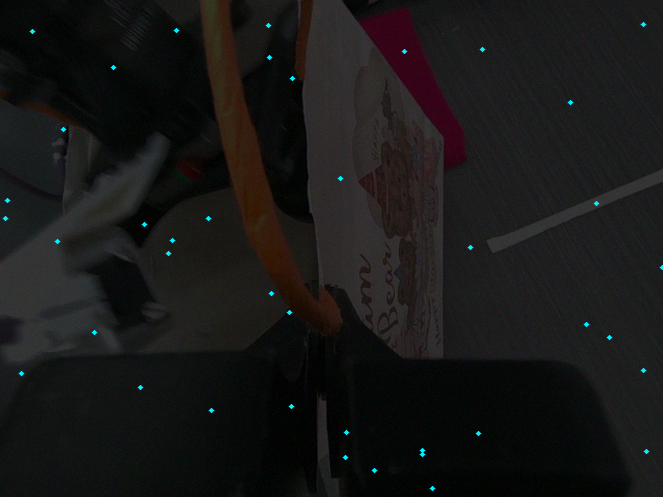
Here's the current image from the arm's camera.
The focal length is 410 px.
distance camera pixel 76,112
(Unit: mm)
About 145 millimeters.
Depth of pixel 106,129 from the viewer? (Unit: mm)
About 143 millimeters.
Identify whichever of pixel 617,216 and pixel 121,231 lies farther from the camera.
Pixel 617,216.
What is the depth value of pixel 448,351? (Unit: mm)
About 412 millimeters.
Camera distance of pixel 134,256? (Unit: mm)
About 129 millimeters.
